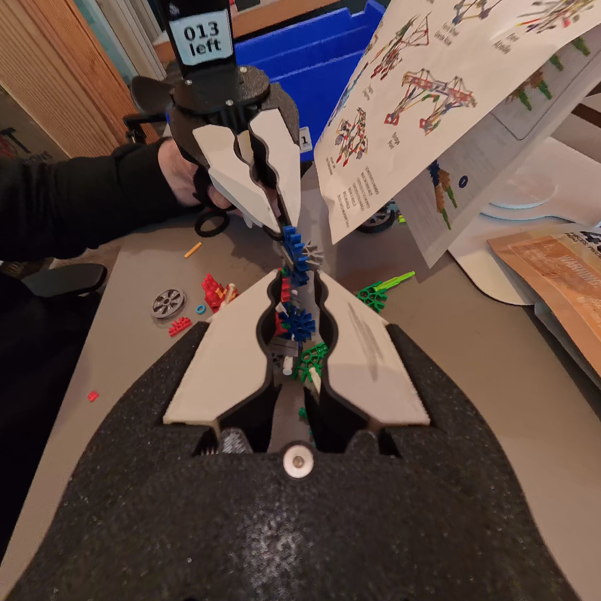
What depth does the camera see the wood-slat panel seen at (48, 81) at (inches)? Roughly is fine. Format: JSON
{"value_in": 21}
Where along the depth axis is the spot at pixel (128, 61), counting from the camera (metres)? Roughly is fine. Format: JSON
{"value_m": 3.15}
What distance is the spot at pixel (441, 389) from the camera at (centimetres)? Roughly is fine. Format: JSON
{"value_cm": 7}
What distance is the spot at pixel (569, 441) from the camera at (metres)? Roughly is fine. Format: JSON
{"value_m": 0.14}
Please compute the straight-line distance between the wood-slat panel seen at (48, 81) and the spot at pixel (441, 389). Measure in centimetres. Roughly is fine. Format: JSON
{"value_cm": 88}
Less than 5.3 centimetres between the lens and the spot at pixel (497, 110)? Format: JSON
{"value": false}
